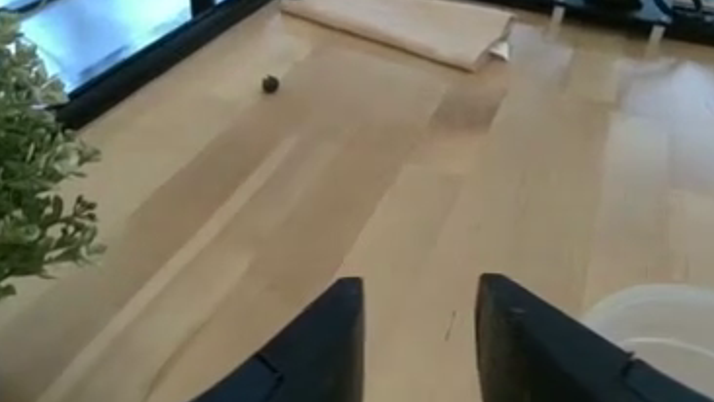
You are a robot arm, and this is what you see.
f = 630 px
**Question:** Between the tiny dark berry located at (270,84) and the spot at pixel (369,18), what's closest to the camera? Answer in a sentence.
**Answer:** Looking at the tiny dark berry located at (270,84) and the spot at pixel (369,18), the camera sits closer to the tiny dark berry located at (270,84).

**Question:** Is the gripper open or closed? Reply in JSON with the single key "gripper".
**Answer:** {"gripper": "open"}

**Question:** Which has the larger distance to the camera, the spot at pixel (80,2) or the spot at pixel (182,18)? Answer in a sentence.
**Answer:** Out of the spot at pixel (80,2) and the spot at pixel (182,18), the one further from the camera is the spot at pixel (80,2).

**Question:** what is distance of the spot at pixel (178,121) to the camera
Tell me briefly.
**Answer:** The depth of the spot at pixel (178,121) is 51.4 cm.

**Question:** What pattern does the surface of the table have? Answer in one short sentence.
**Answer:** It has a pattern of wooden strips in lighter and darker shades of tan.

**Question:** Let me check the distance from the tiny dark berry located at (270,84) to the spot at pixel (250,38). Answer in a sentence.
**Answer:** The distance from the tiny dark berry located at (270,84) to the spot at pixel (250,38) is 11.7 cm.

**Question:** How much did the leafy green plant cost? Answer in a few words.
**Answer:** Can't tell from the photo.

